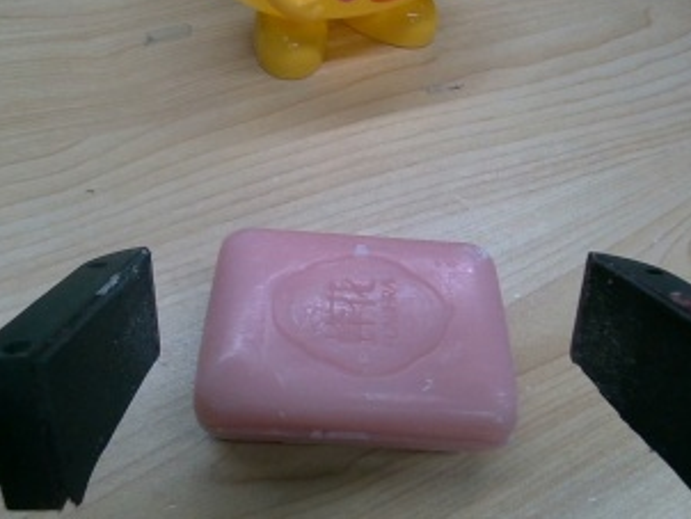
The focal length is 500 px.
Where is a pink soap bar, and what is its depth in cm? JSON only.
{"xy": [358, 353], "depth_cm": 11.7}
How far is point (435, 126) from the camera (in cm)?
20.4
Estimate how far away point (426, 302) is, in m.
0.125
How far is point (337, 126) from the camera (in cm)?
19.9
